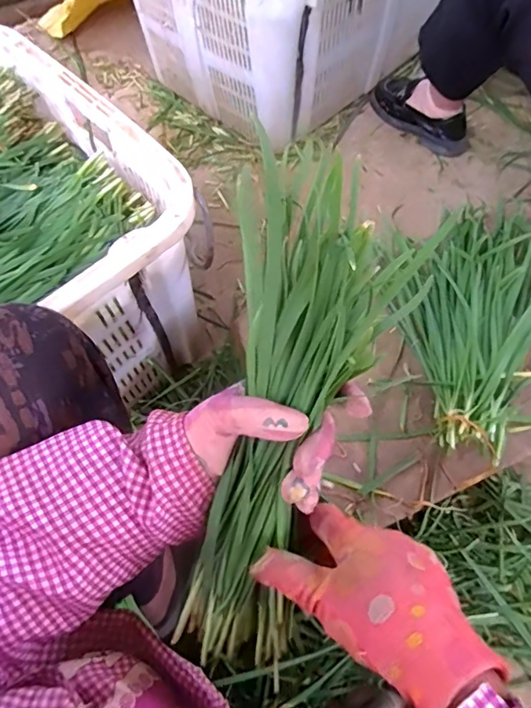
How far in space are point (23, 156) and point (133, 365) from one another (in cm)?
29.7

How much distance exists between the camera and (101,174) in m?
0.58

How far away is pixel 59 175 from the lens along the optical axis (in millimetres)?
595

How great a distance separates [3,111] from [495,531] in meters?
0.83

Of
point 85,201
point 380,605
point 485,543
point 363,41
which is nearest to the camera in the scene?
point 380,605

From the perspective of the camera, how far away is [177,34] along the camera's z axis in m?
0.93

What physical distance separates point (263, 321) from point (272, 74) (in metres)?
0.75

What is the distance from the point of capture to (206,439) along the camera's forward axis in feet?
1.02

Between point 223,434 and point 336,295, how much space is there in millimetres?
111

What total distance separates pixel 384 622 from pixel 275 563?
0.231 ft

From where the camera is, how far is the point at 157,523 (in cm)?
32.4

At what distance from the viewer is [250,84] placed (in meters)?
0.90

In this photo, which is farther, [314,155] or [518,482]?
[314,155]

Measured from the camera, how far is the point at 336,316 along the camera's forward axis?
0.28 m

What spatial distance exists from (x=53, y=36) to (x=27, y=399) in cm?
125.1

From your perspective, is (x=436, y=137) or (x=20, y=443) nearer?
(x=20, y=443)

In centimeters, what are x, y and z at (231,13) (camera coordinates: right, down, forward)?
(-5.5, -55.2, 80.5)

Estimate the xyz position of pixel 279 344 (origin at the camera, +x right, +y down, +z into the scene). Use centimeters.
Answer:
(0.8, -0.5, 30.2)

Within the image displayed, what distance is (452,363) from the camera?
520 mm

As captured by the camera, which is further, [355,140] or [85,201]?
[355,140]

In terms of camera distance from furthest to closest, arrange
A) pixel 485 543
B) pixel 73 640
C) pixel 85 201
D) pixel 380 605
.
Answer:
pixel 485 543 > pixel 85 201 > pixel 73 640 > pixel 380 605

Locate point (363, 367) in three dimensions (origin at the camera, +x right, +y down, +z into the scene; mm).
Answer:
(62, 9, 313)

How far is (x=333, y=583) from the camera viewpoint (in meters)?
0.29
